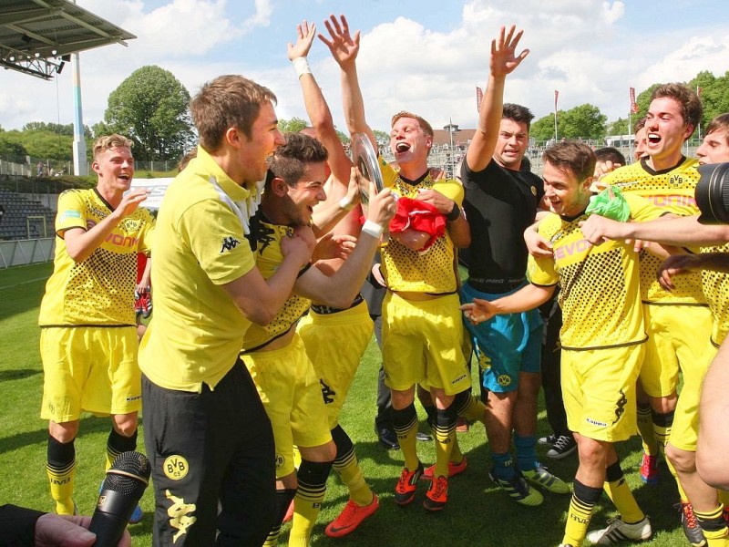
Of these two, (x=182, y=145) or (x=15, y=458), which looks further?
(x=182, y=145)

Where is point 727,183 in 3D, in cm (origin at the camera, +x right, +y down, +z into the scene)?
(99, -25, 162)

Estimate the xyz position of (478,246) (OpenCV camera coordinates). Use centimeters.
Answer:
(78, -18, 403)

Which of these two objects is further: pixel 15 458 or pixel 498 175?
pixel 15 458

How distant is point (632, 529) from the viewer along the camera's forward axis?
339 centimetres

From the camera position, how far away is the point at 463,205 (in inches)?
160

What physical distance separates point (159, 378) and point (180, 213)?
0.69 metres

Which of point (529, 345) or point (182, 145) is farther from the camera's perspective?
point (182, 145)

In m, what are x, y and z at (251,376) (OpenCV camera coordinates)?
(-0.55, 0.51, 2.92)

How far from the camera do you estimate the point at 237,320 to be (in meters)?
2.39

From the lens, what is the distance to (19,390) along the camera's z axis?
23.1ft

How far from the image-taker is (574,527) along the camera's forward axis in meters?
3.19

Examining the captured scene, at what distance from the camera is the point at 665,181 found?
3.67m

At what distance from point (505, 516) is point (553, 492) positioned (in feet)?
1.59

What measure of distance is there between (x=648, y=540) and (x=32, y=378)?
7179mm

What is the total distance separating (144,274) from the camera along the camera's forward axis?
5.05 metres

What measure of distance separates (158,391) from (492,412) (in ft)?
8.06

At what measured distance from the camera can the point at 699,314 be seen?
3.38 meters

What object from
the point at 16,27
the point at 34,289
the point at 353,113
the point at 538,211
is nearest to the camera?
the point at 353,113

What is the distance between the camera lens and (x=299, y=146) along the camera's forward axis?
2.96 metres

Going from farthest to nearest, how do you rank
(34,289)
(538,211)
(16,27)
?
(16,27) → (34,289) → (538,211)

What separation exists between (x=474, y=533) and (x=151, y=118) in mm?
69297

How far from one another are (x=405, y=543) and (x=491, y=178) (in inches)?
93.5
